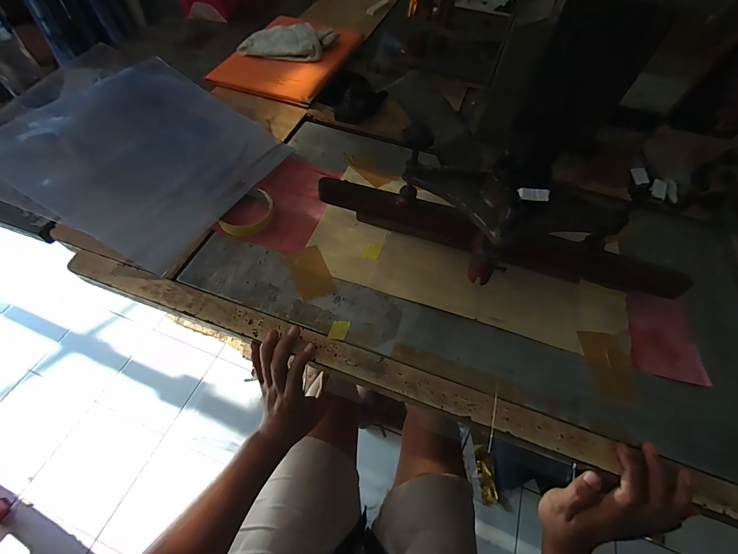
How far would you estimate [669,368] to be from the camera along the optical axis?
38.8 cm

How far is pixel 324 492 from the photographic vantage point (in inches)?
20.92

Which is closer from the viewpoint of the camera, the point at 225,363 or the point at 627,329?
the point at 627,329

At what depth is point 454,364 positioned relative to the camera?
38.7cm

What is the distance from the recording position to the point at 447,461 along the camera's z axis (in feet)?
1.89

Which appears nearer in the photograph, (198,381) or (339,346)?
(339,346)

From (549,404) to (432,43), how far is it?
835mm

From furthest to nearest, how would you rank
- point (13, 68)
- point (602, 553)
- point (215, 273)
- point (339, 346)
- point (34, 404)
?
point (34, 404)
point (602, 553)
point (13, 68)
point (215, 273)
point (339, 346)

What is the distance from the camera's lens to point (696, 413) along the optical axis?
1.188ft

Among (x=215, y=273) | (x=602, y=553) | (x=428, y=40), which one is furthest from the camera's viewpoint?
(x=602, y=553)

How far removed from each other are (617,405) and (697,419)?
8.3 centimetres

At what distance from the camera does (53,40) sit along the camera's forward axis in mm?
1472

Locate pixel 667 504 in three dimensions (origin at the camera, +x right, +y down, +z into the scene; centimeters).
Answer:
(29.8, 22.7, 31.9)

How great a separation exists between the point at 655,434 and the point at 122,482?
143.8 cm

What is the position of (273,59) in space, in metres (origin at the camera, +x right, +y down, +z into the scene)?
(-0.219, -0.496, 0.729)

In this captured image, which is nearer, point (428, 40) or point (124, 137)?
point (124, 137)

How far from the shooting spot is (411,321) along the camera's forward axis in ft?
1.36

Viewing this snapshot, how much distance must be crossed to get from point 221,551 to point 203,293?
0.31 metres

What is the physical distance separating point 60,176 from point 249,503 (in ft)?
1.77

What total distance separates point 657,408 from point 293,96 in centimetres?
78.7

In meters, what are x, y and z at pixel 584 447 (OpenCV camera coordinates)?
(0.234, 0.186, 0.347)

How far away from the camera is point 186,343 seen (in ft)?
4.33

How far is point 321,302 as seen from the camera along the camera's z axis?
42.1 centimetres
